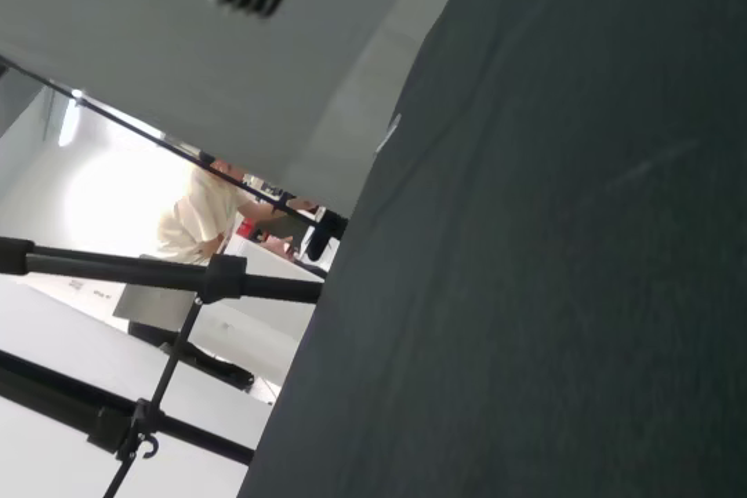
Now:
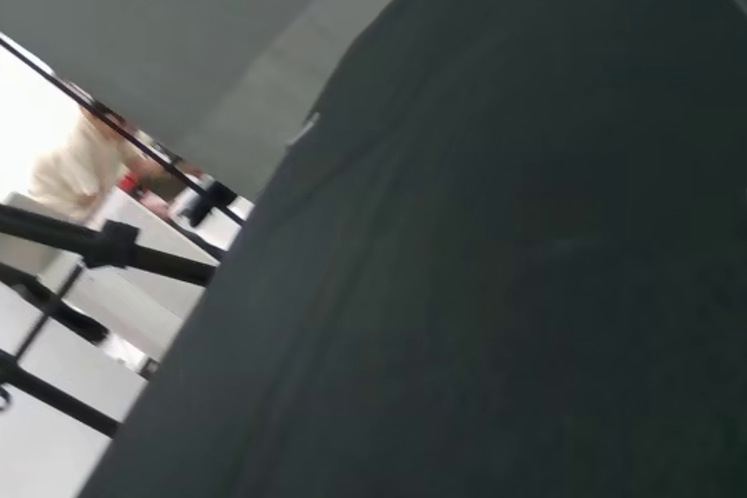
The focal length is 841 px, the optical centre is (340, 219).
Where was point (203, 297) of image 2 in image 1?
[316, 310]
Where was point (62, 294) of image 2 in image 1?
[187, 334]
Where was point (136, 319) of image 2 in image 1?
[271, 357]
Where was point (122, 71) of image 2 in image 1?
[217, 118]
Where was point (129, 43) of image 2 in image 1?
[219, 90]
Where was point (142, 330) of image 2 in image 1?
[283, 366]
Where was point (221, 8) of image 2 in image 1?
[299, 38]
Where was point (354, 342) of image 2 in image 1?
[454, 319]
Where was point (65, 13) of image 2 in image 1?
[156, 74]
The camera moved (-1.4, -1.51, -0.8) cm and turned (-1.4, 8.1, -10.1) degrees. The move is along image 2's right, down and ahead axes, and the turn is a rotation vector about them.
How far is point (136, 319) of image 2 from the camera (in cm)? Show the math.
Match in image 1: (271, 357)
Lens distortion: small
With the camera's turn undone = (271, 357) rotated by (1.4, -8.1, 10.1) degrees = (128, 314)
Shift in x = 128 - 136 = -8 px, too small to triangulate
Estimated depth ≈ 302.5 cm
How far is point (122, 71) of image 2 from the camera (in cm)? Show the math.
Match in image 1: (217, 118)
Lens distortion: small
With the camera's turn undone = (217, 118) rotated by (1.4, -8.1, 10.1) degrees = (115, 62)
Shift in y = 62 - 71 = -9 px, too small to triangulate
Estimated depth ≈ 169.8 cm
